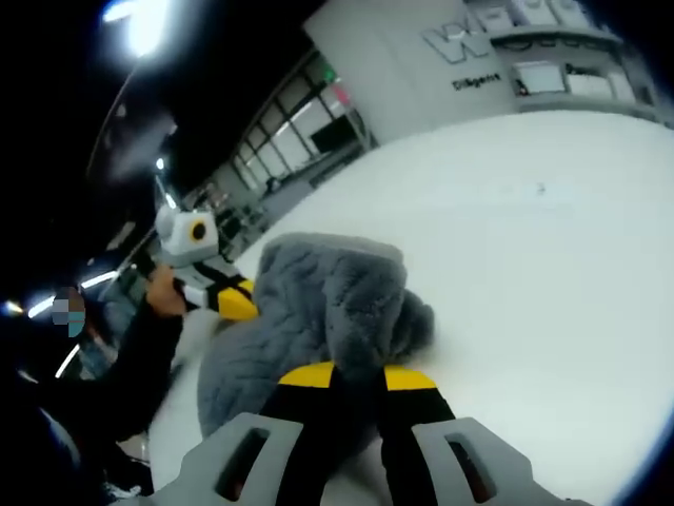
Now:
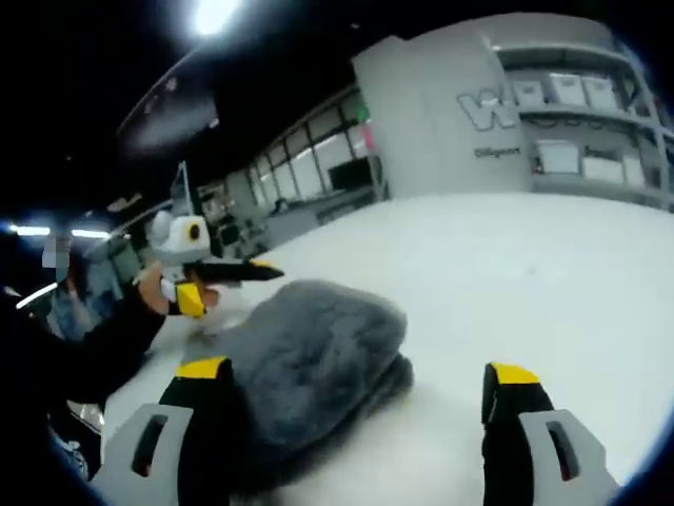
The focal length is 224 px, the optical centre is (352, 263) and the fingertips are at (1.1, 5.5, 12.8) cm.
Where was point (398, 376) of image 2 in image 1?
[413, 330]
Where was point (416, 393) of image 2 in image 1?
[441, 347]
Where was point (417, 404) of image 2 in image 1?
[442, 361]
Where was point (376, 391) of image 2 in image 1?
[392, 352]
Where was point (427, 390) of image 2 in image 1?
[452, 342]
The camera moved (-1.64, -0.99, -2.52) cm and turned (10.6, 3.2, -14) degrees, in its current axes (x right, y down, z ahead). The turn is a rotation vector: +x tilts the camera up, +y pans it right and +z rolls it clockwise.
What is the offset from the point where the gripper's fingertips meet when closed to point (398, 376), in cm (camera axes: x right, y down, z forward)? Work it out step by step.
Match in image 1: (413, 330)
Lens distortion: too large to triangulate
Depth ≈ 16.1 cm
Right of the camera ≈ 3.7 cm
Down from the camera ≈ 9.1 cm
Offset = (right, down, depth) - fingertips = (3.7, 9.1, 16.1) - (1.1, 5.5, 12.8) = (2.6, 3.6, 3.3) cm
Would closing now pinch that exact spot? no
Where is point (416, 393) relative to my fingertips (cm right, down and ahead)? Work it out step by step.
Match in image 1: (441, 347)
Lens distortion: too large to triangulate
Depth ≈ 14.4 cm
Right of the camera ≈ 4.8 cm
Down from the camera ≈ 9.8 cm
Offset = (right, down, depth) - fingertips = (4.8, 9.8, 14.4) - (1.1, 5.5, 12.8) = (3.7, 4.3, 1.6) cm
Would closing now pinch that exact spot? no
